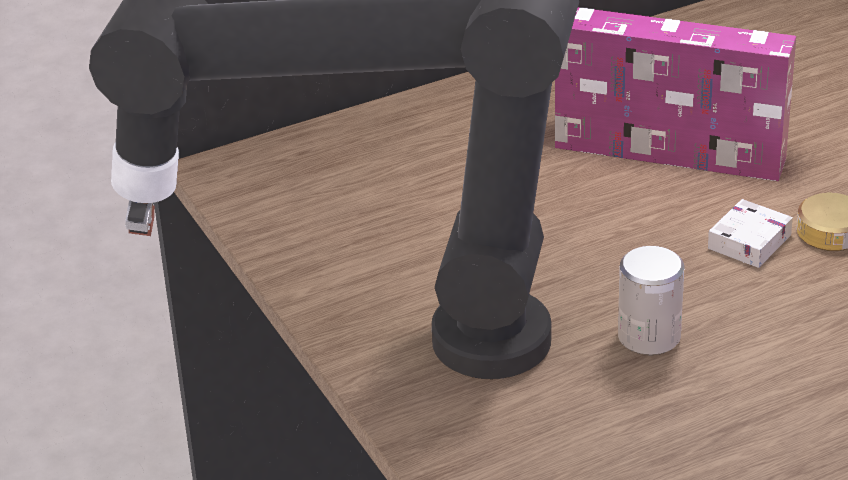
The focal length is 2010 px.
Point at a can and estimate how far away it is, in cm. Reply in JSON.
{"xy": [650, 300], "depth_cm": 229.7}
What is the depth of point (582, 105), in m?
2.65
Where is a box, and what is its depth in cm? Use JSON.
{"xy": [750, 233], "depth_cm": 248.8}
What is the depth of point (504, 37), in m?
2.06
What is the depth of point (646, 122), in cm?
263.7
